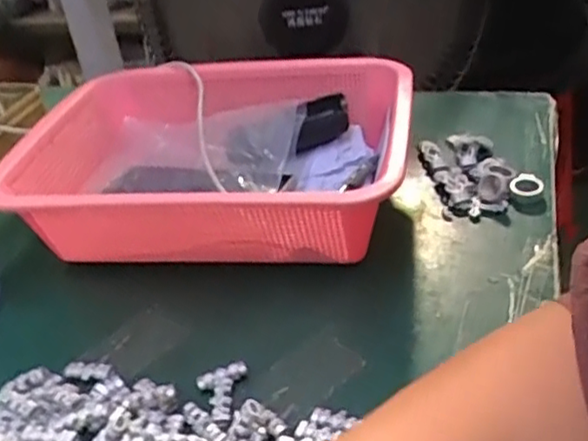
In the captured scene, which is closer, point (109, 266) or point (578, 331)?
point (578, 331)

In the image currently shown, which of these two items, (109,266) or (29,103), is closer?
(109,266)

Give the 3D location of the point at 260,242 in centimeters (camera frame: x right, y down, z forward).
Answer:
(-2.3, 1.5, 45.4)

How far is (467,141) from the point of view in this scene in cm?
54.3

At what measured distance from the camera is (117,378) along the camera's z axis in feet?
1.33

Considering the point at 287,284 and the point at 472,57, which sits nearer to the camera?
the point at 287,284

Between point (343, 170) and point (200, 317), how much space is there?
0.556ft

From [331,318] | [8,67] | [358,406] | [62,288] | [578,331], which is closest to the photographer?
[578,331]

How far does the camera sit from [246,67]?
0.59 meters

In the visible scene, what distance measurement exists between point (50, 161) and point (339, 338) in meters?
0.28

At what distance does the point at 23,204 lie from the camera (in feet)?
1.49

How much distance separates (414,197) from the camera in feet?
1.73

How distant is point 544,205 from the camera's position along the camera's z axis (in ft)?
1.61

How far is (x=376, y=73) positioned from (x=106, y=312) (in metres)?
0.27

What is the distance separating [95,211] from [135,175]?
0.198ft

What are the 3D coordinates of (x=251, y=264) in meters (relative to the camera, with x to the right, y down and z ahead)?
(-0.031, 0.032, 0.478)

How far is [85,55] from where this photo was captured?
0.66 metres

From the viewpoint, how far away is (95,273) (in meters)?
0.50

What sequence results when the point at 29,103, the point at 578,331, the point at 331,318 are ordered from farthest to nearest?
the point at 29,103 → the point at 331,318 → the point at 578,331

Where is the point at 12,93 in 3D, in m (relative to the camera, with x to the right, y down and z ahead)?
(-0.295, -0.134, 0.703)

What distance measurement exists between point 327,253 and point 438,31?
32.5 cm

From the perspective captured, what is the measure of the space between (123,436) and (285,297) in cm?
14.6

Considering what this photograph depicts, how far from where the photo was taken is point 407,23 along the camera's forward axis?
2.377ft
